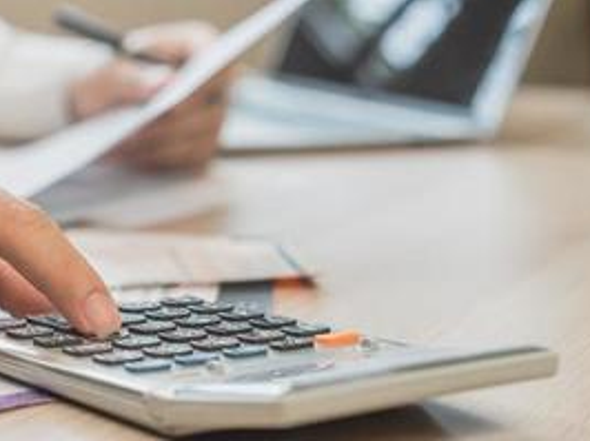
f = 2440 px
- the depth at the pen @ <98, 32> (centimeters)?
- Roughly 134.6 cm.
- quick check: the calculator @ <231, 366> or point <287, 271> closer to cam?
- The calculator @ <231, 366>.
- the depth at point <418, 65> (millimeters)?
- Roughly 1441 mm.
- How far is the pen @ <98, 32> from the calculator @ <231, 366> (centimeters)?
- Roughly 69.9 cm.
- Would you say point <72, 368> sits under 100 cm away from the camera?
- Yes.
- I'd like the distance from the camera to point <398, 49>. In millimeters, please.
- Roughly 1460 mm.
